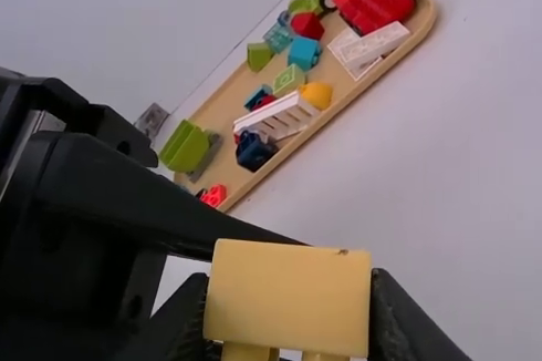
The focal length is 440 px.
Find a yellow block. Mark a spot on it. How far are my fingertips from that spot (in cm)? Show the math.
Where the fingertips would meet: at (287, 296), depth ≈ 9.5 cm
Yellow block: at (289, 291), depth ≈ 8.4 cm
Ahead = object depth - fingertip depth = 8.4 - 9.5 = -1.1 cm
Right of the fingertips ≈ 0.0 cm
Down from the fingertips ≈ -0.5 cm
Distance = √(ahead² + right² + down²) = √((-1.1)² + 0.0² + (-0.5)²) = 1.2 cm
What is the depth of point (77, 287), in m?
0.122
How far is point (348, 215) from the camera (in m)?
0.333
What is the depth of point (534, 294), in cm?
21.0
